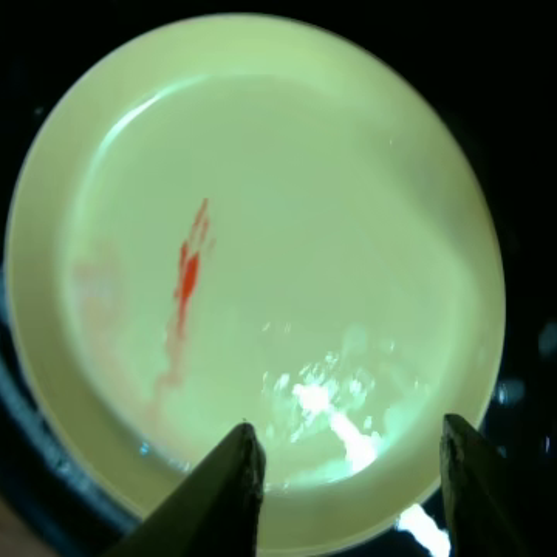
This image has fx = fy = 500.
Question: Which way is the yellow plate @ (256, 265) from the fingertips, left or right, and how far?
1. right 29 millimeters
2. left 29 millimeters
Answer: 2. left 29 millimeters

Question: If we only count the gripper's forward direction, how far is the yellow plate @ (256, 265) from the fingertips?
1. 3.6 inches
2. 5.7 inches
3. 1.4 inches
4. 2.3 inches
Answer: 1. 3.6 inches

